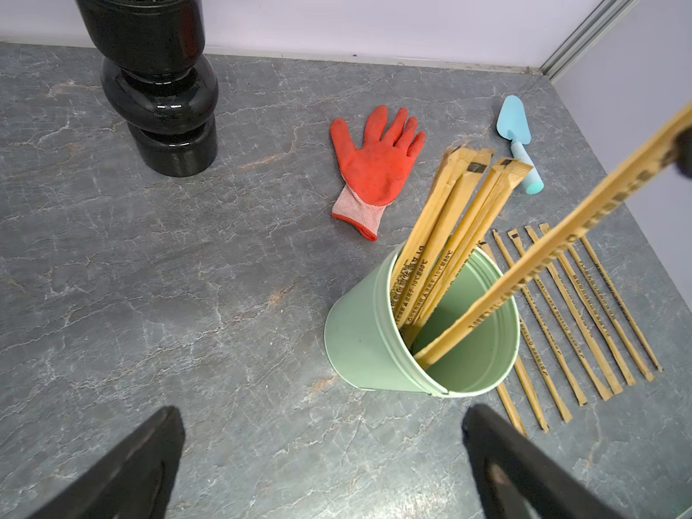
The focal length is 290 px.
What is the depth of the mint-green cup relative to the red glove, as seen from the camera: farther or closer?
closer

Is a rightward move of the red glove required to bring it in line with the stationary gripper? (yes/no)
no

Which way — left or right — should the gripper slide to line up with the mint-green cup?
right

For the red glove to reach the mint-green cup, which vertical direction in the image does it need to move?
down

